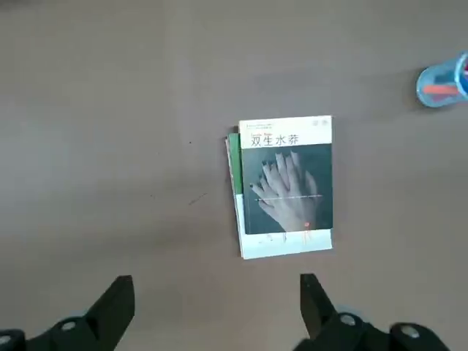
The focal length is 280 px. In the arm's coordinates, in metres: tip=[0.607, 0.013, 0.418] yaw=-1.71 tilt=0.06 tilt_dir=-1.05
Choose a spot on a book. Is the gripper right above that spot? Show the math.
Book: at (285, 151)
Spot straight below the gripper: (222, 187)
Offset right in the picture ≈ 0.115 m
Offset up in the picture ≈ 0.070 m
Picture right, in the arm's axes = (cos(yaw), sin(yaw)) = (cos(-1.71), sin(-1.71)) = (-0.139, -0.990)
Picture up, in the arm's axes = (-sin(yaw), cos(yaw)) = (0.990, -0.139)
Move = offset right × picture right + offset up × picture up = 0.115 × (-0.139, -0.990) + 0.070 × (0.990, -0.139) = (0.053, -0.124) m
New position = tip + move = (0.607, 0.013) + (0.053, -0.124) = (0.660, -0.111) m
Distance to move = √(0.053² + (-0.124)²) = 0.135 m
Lined up (within 0.02 m)? 0.135 ≥ 0.02, so no
